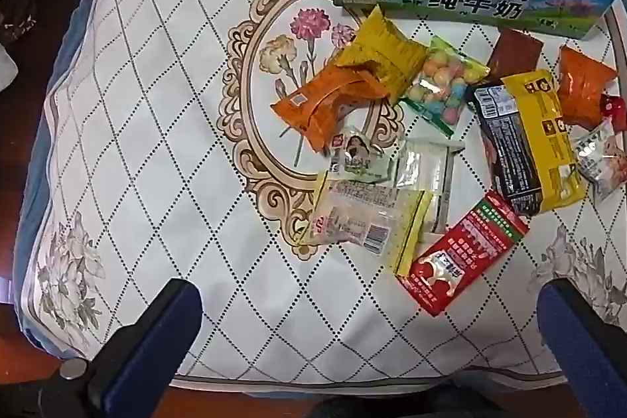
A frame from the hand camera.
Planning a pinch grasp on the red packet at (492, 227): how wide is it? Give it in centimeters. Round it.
6 cm.

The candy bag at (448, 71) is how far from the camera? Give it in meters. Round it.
0.45 m.

